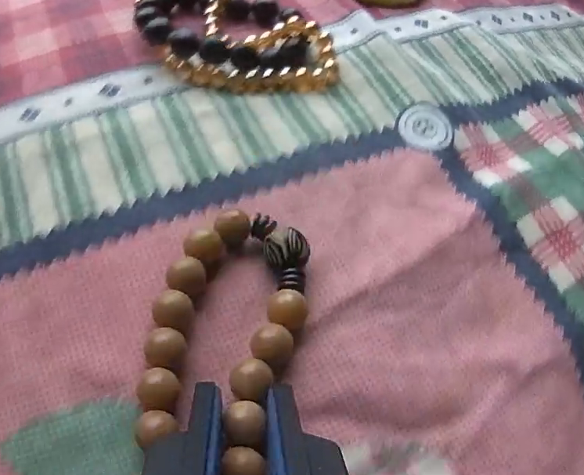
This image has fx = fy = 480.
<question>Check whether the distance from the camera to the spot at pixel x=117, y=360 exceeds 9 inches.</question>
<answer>no</answer>
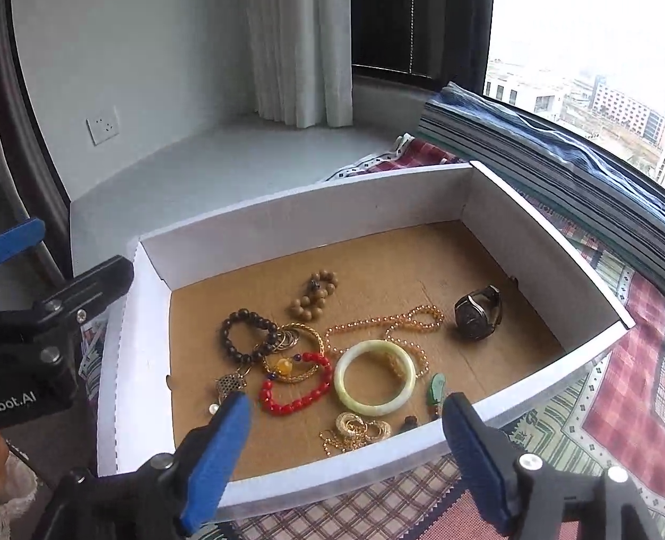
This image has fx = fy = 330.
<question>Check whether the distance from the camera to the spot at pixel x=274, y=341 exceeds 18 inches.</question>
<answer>no</answer>
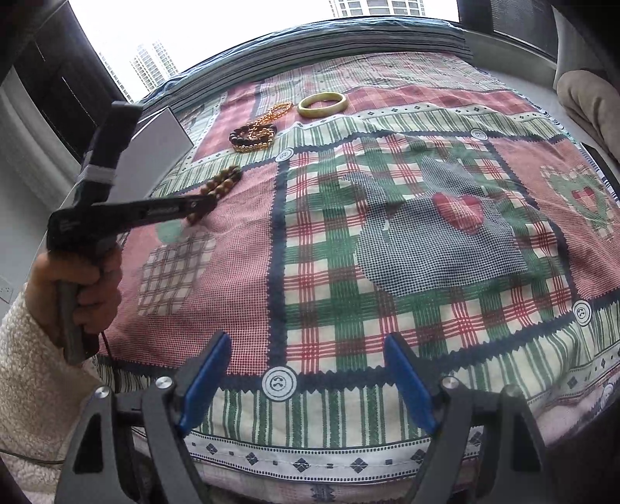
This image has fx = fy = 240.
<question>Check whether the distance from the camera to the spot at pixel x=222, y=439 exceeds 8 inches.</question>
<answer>no</answer>
